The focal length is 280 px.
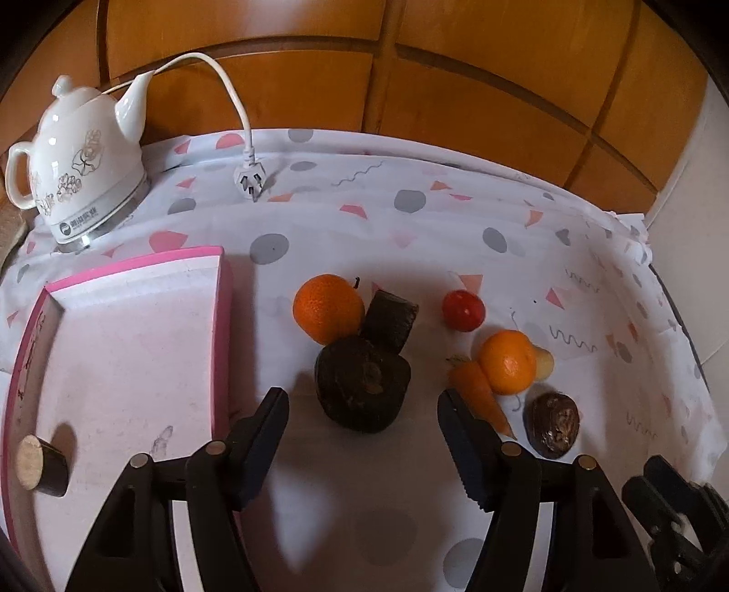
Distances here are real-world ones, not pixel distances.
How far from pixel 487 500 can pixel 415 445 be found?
7.6 centimetres

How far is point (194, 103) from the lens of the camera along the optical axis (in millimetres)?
225

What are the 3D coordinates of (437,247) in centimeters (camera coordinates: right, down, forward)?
(6.5, -6.0, 23.2)

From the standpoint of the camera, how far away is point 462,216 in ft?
0.862

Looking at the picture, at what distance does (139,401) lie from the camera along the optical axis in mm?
116

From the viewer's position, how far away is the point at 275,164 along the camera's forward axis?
28.3 cm

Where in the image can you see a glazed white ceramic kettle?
(82,155)

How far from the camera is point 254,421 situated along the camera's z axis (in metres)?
0.087

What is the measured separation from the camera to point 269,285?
17.6 cm

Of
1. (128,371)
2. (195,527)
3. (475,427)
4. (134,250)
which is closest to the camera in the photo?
(195,527)

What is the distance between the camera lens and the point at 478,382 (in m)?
0.143

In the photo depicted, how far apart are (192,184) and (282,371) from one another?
248 millimetres

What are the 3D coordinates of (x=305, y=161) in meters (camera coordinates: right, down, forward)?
(-0.067, -0.185, 0.291)

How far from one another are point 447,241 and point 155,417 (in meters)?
0.257

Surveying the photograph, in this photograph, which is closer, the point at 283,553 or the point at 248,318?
the point at 283,553

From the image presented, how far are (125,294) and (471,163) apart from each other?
1.427 feet

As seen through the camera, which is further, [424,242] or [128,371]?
[424,242]

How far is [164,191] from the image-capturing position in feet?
0.770
